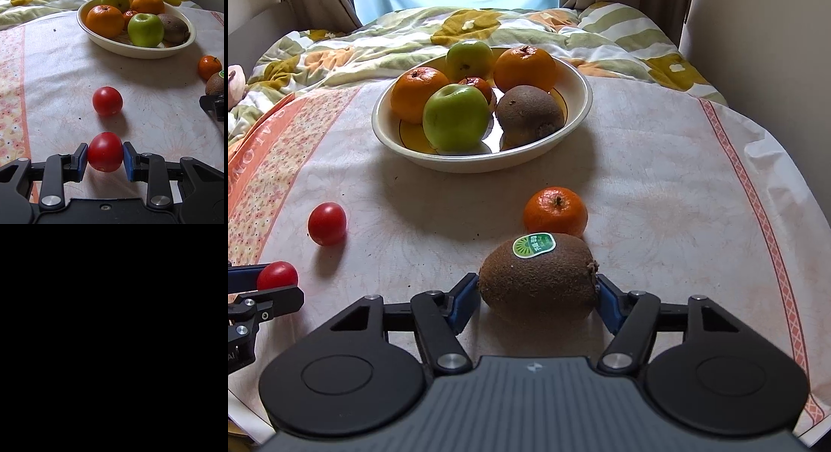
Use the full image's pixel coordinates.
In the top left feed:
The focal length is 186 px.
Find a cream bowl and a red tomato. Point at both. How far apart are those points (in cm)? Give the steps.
Cream bowl: pixel (133, 50), depth: about 22.6 cm
Red tomato: pixel (105, 152), depth: about 13.5 cm
Difference in the image plane: about 11.1 cm
Depth difference = 22.6 - 13.5 = 9.1 cm
Straight-line distance = sqrt(difference in the image plane^2 + depth difference^2) = sqrt(11.1^2 + 9.1^2) = 14.4 cm
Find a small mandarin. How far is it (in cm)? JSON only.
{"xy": [209, 67], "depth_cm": 22.6}
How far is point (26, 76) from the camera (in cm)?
23.3
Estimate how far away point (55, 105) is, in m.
0.208
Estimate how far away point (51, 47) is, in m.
0.271
